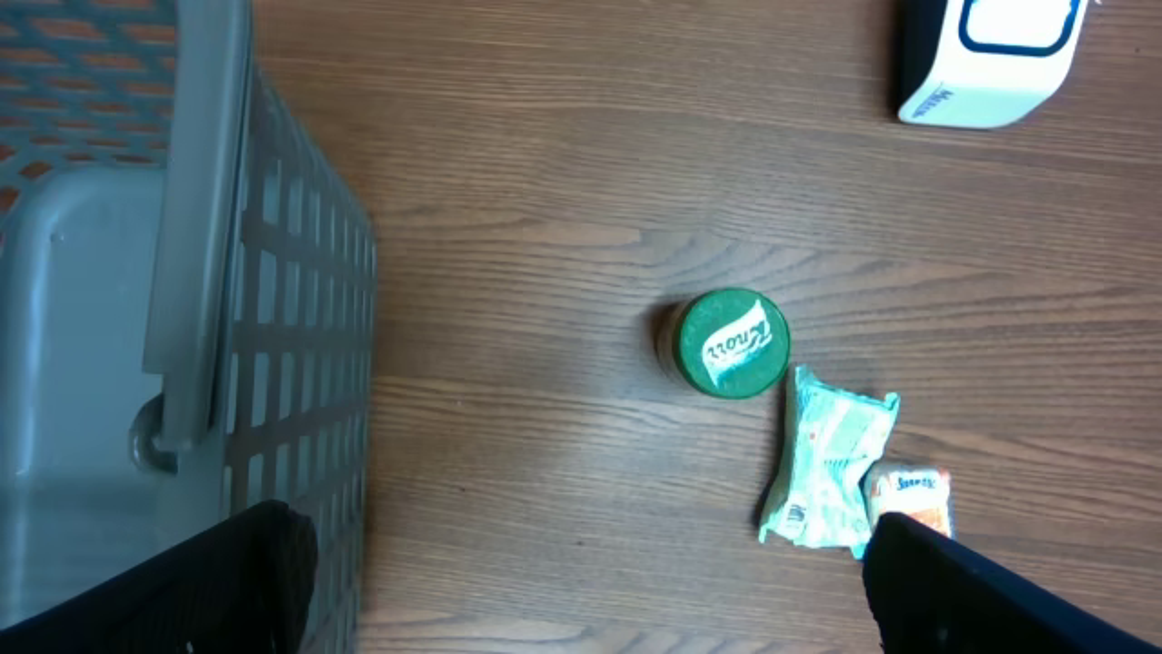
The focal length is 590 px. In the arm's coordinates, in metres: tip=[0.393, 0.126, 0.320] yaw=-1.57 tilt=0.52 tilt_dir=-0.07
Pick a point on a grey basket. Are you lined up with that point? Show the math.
Grey basket: at (187, 246)
Going straight down, the gripper lands at: (560, 404)
Error right in the picture ≈ -0.098 m
Error up in the picture ≈ 0.056 m
Picture right, in the arm's axes = (cos(yaw), sin(yaw)) = (cos(-1.57), sin(-1.57)) = (0.001, -1.000)
Picture up, in the arm's axes = (-sin(yaw), cos(yaw)) = (1.000, 0.001)
Move = error right · picture right + error up · picture up = -0.098 · (0.001, -1.000) + 0.056 · (1.000, 0.001) = (0.056, 0.098) m
Goal = tip + move = (0.393, 0.126) + (0.056, 0.098) = (0.449, 0.224) m
Distance to move = √(0.056² + 0.098²) = 0.113 m
Lined up (within 0.02 m)? 0.113 ≥ 0.02, so no
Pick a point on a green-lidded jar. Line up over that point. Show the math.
Green-lidded jar: at (723, 338)
Going straight down, the gripper lands at: (560, 404)
Error right in the picture ≈ 0.091 m
Error up in the picture ≈ 0.044 m
Picture right, in the arm's axes = (cos(yaw), sin(yaw)) = (cos(-1.57), sin(-1.57)) = (0.001, -1.000)
Picture up, in the arm's axes = (-sin(yaw), cos(yaw)) = (1.000, 0.001)
Move = error right · picture right + error up · picture up = 0.091 · (0.001, -1.000) + 0.044 · (1.000, 0.001) = (0.044, -0.091) m
Goal = tip + move = (0.393, 0.126) + (0.044, -0.091) = (0.437, 0.035) m
Distance to move = √(0.044² + (-0.091)²) = 0.101 m
Already lined up (within 0.02 m)? 0.101 ≥ 0.02, so no
